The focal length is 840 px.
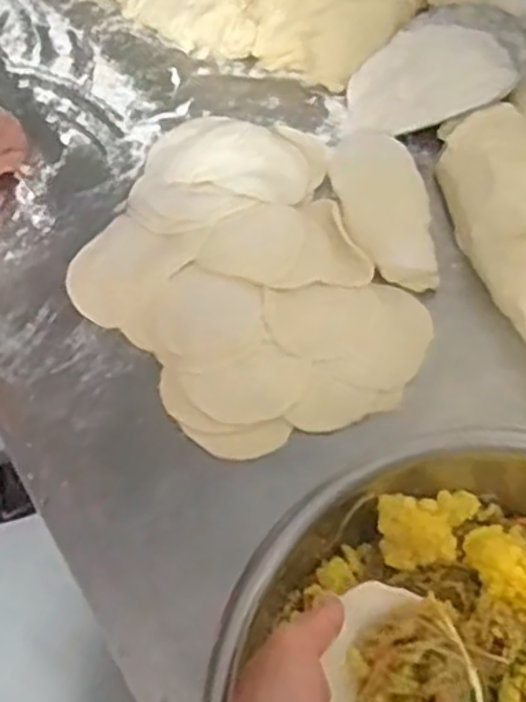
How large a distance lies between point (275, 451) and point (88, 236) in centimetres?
31.0

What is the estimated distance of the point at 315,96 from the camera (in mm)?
968

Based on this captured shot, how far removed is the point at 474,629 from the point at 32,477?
0.380m

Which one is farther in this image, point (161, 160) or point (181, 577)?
point (161, 160)

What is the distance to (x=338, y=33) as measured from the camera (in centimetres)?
93.9

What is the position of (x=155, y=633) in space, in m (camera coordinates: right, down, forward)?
(-0.084, 0.220, 0.672)

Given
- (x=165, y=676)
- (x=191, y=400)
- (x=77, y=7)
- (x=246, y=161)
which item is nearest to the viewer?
(x=165, y=676)

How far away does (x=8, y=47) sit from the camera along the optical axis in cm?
101.5

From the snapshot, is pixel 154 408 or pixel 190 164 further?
pixel 190 164

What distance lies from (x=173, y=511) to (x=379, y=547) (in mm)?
186

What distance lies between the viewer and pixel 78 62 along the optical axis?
3.328 feet

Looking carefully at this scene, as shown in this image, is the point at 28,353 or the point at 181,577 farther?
the point at 28,353

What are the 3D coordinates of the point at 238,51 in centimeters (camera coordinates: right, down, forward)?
(-3.0, -36.6, 100.4)

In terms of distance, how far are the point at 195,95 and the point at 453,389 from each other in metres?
0.463

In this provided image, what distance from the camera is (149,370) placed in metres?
0.776

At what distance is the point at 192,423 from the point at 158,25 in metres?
0.567

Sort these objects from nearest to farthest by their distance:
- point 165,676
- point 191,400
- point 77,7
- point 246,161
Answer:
point 165,676
point 191,400
point 246,161
point 77,7

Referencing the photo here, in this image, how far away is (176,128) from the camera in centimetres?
95.1

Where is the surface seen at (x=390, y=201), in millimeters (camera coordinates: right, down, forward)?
(134, -157, 870)

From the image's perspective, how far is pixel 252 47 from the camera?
999mm

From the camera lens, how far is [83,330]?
79.9 cm

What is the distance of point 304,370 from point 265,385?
0.037 meters

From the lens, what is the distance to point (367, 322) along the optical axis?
2.581 feet
